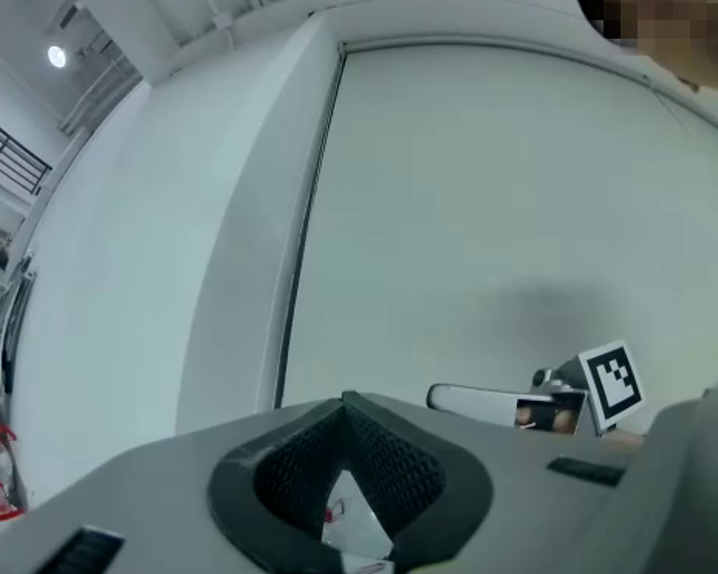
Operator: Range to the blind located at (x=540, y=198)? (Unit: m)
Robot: 0.432
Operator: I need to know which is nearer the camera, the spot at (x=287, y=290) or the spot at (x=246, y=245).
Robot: spot at (x=246, y=245)
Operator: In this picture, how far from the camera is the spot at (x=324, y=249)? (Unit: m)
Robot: 0.475
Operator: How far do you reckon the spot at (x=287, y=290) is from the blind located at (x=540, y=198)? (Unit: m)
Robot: 0.588
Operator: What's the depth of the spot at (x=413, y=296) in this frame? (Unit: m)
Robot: 0.414
